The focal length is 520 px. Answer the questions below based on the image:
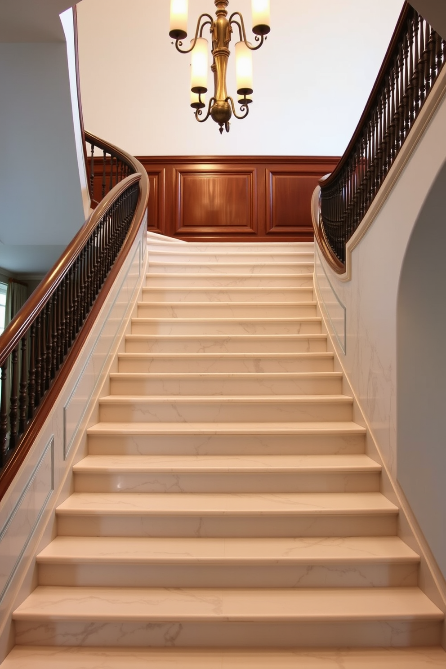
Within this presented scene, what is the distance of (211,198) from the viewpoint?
7.17 meters

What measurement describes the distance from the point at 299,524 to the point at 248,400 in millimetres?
924

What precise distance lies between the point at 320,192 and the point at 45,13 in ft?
9.17

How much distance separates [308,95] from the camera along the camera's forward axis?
7086 mm

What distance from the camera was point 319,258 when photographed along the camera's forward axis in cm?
462

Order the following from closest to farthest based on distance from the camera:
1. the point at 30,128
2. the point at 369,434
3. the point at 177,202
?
the point at 369,434 < the point at 30,128 < the point at 177,202

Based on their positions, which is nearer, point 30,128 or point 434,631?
point 434,631

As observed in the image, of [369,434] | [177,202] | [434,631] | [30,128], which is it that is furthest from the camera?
[177,202]

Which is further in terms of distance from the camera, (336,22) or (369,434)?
(336,22)

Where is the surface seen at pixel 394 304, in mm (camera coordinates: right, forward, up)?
(857, 2602, 149)

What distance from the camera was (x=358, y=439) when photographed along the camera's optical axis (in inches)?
121

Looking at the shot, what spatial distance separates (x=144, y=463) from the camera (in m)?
2.89

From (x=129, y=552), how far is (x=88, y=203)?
3.34 m

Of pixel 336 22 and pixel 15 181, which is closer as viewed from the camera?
pixel 15 181

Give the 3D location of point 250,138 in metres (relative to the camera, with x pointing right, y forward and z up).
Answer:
(0.37, 7.16, 2.70)

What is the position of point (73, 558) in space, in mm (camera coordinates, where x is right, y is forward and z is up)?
(-660, 2299, -988)

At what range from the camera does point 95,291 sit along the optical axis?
137 inches

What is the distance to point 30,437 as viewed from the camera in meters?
2.27

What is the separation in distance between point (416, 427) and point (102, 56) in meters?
6.89

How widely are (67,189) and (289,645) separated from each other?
12.4 feet

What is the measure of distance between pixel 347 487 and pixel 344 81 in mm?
6107

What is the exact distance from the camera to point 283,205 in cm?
713

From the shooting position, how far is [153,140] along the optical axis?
7172 mm
